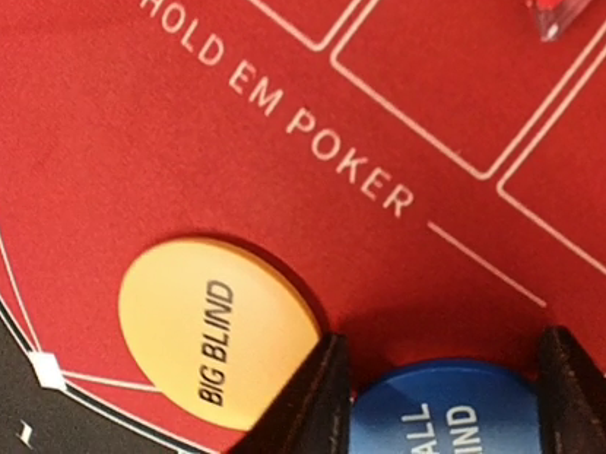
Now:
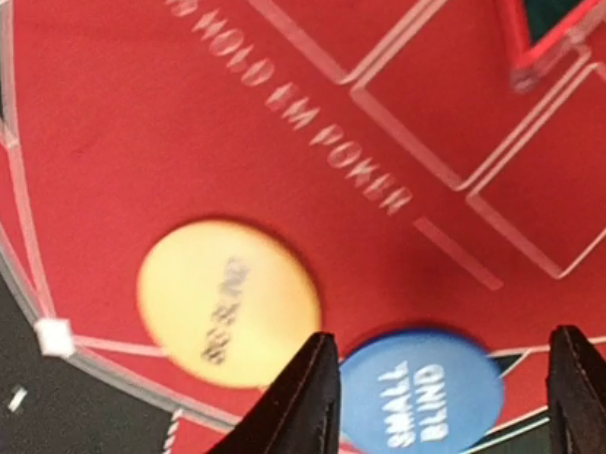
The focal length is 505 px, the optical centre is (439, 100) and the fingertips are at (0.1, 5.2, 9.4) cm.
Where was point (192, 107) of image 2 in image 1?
[146, 99]
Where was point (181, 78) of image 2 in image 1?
[131, 66]
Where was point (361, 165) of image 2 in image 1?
[351, 155]
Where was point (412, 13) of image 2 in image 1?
out of view
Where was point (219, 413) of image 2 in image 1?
out of view
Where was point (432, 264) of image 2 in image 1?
[455, 279]
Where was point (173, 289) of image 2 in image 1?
[155, 319]
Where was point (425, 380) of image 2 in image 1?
[458, 421]
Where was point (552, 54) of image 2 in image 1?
out of view
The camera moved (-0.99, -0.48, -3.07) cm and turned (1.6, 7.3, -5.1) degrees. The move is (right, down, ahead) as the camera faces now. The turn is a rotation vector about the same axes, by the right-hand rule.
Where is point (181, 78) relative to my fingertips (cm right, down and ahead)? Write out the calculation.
Match in image 1: (131, 66)
Lens distortion: too large to triangulate
Depth by eye ~ 11.1 cm
Right of the camera ~ -6.2 cm
Down from the camera ~ -0.5 cm
From the fingertips = (right, down, depth) - fingertips = (-6.2, -0.5, 11.1) - (0.1, 5.2, 9.4) = (-6.3, -5.7, 1.7) cm
Would closing now pinch that exact spot? no
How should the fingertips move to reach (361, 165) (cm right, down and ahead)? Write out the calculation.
Match in image 1: (351, 155)
Lens distortion: small
Without the rotation = (351, 155) rotated by (-1.6, -7.3, 5.1) degrees = (277, 160)
Parallax in x = 277 - 361 = -84 px
Pixels from centre = 277 - 439 = -162 px
Depth = (focal length * move right - pixels from centre * move ahead) / parallax = (505 * (-0.99) - (-162) * (-3.07)) / (-84) = (-499.95 - 497.34) / (-84) = -997.29 / (-84) = 11.9 cm
Right of the camera = (x - centre x) * depth / focal length = (361 - 439) * 11.9 / 505 = -1.8 cm
Down from the camera = (y - centre y) * depth / focal length = (165 - 100) * 11.9 / 505 = 1.5 cm
From the fingertips = (right, down, depth) - fingertips = (-1.8, 1.5, 11.9) - (0.1, 5.2, 9.4) = (-1.9, -3.7, 2.5) cm
Would closing now pinch that exact spot? no
